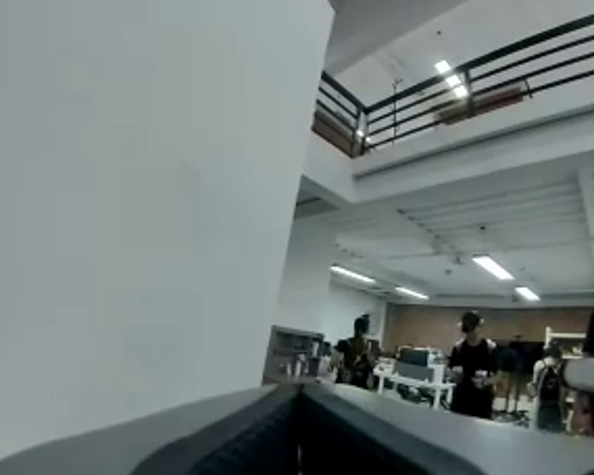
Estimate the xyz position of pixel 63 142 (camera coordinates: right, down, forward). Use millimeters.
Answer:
(-350, -141, 394)

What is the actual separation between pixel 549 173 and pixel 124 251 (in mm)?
2582

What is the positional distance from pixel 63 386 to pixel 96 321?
10.9cm

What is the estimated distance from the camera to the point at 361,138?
11.668 feet

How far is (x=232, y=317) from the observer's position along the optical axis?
558 mm

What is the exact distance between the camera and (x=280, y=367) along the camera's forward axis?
12.515 feet

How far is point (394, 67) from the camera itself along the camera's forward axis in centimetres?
564.5

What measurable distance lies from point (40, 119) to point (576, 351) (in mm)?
7883

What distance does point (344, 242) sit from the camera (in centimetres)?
512.9

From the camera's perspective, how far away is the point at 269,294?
2.022 ft

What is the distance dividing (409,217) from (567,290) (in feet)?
14.223

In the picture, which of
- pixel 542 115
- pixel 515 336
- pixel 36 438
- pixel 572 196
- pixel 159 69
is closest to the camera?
pixel 36 438

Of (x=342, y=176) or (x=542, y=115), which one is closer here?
(x=542, y=115)

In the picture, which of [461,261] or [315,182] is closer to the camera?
[315,182]

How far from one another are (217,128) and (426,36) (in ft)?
19.814

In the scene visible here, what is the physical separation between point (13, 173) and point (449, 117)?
3.296 m

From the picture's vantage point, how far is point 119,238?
444 mm

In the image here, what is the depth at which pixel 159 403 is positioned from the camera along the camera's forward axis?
454mm

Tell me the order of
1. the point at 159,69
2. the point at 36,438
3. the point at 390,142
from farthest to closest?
the point at 390,142 > the point at 159,69 > the point at 36,438

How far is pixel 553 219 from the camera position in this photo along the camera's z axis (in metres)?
2.956

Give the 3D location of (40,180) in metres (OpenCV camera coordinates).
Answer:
(-0.368, -0.081, 0.371)

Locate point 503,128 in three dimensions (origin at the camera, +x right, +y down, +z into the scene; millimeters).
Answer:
(1522, -800, 2001)

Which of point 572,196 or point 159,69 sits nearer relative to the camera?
point 159,69
